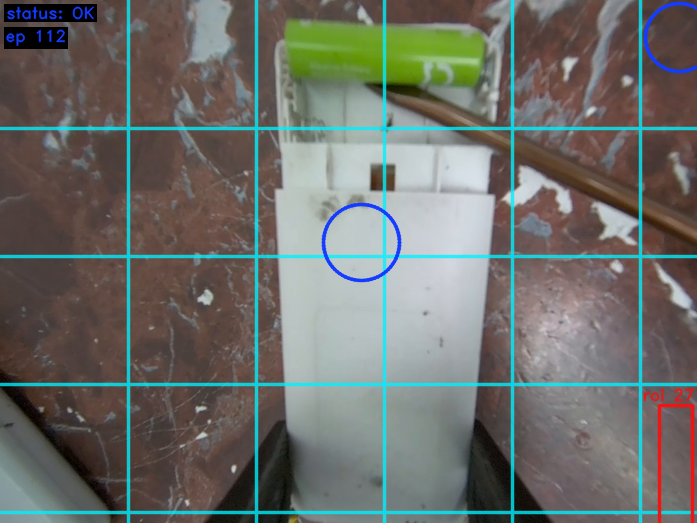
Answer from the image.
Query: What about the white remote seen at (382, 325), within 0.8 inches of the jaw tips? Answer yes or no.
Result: no
